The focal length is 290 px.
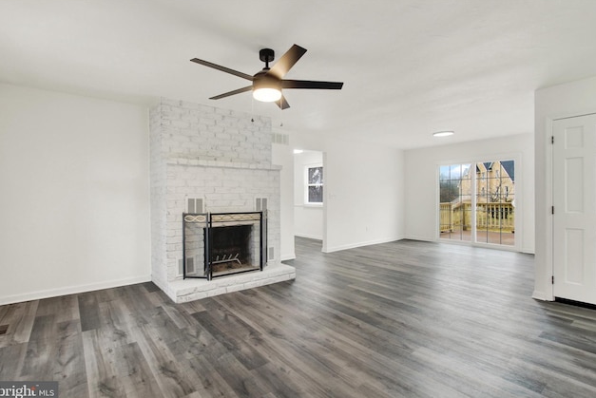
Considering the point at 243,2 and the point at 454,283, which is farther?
the point at 454,283

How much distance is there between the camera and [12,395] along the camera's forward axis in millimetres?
1925

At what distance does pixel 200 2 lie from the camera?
2.03 m

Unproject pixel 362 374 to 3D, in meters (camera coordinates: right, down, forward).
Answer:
(0.47, 1.28, 2.13)

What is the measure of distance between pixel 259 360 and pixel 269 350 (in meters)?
0.17

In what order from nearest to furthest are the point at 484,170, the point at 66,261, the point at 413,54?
the point at 413,54, the point at 66,261, the point at 484,170

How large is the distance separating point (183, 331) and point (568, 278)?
437cm

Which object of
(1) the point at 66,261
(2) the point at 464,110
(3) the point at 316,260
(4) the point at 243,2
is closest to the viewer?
(4) the point at 243,2

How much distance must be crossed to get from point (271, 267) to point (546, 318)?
3393 mm

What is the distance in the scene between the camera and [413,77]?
332 cm

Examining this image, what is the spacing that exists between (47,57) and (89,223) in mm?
2120

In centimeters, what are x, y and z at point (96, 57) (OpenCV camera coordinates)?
(-195, -137, 283)

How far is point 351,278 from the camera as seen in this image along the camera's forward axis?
15.0 feet

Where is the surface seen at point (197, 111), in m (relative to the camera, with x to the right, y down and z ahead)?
(-1.46, -1.26, 4.24)

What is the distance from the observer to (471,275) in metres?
4.67

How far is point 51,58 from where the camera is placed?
285 cm

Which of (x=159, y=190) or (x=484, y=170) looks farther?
(x=484, y=170)

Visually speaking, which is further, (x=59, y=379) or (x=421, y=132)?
(x=421, y=132)

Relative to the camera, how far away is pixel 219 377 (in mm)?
2108

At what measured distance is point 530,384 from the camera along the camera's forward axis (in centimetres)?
202

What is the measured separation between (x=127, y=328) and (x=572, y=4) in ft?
14.8

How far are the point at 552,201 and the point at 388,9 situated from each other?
320cm

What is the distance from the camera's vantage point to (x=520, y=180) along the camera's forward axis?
21.4 ft
